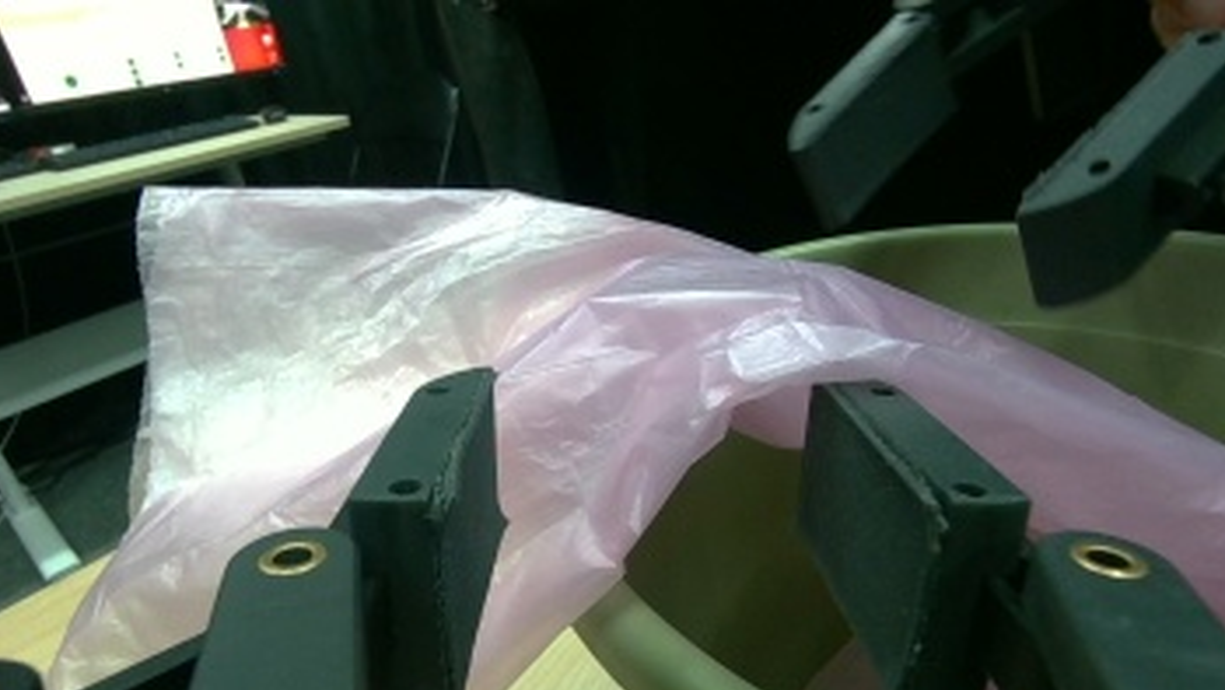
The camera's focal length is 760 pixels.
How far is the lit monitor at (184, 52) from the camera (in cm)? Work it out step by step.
True span ~ 59.0 cm
Opposite edges: (8, 52), (281, 52)
Span in pixels = 281 - 8 = 273 px
Distance = focal length * true span / span in pixels = 760 * 59.0 / 273 = 164.2 cm
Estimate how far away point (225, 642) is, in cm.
6.1
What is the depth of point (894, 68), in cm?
16.0
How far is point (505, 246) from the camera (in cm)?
18.1
